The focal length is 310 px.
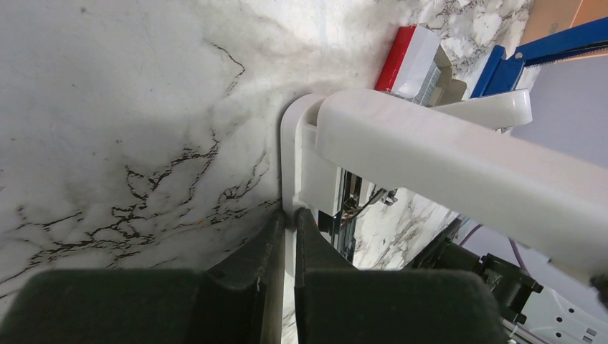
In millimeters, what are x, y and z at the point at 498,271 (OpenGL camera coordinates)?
(280, -141, -449)

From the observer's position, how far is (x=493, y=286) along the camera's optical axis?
1.458 ft

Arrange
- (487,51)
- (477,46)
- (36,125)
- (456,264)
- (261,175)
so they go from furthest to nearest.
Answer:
(456,264)
(487,51)
(477,46)
(261,175)
(36,125)

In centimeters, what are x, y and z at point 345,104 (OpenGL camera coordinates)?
(1.4, 2.5, -10.8)

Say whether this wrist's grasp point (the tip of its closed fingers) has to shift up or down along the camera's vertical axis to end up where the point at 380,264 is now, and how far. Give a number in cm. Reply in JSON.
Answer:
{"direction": "down", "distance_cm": 7.5}

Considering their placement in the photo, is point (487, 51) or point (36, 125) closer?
point (36, 125)

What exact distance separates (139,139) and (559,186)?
11.3 cm

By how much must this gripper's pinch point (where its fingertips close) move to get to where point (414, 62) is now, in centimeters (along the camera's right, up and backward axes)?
(6.0, 7.5, -0.4)

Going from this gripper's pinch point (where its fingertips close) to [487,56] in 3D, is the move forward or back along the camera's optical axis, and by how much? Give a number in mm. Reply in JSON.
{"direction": "forward", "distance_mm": 151}

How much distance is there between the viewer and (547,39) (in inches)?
11.12

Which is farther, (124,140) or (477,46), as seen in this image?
(477,46)

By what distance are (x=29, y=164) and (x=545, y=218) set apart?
12.6 centimetres

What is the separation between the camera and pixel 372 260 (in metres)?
0.299

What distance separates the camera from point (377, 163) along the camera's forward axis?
0.336 feet

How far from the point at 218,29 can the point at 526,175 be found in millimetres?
95

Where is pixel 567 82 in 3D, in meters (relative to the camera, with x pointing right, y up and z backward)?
(0.502, 0.180, -0.592)

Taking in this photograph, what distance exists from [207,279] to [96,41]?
6.6 centimetres

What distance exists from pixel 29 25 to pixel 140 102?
0.026m

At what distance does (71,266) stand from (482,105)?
16.9 centimetres

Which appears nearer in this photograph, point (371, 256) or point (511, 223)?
point (511, 223)

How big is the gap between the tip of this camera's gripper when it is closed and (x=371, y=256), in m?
0.167

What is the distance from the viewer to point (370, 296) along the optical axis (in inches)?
1.26

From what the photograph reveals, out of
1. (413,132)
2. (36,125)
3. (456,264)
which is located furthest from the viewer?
(456,264)

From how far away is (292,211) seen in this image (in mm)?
142

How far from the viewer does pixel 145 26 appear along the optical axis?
0.251ft

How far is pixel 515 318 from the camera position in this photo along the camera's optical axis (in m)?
0.412

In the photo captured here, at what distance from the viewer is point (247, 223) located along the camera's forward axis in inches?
5.40
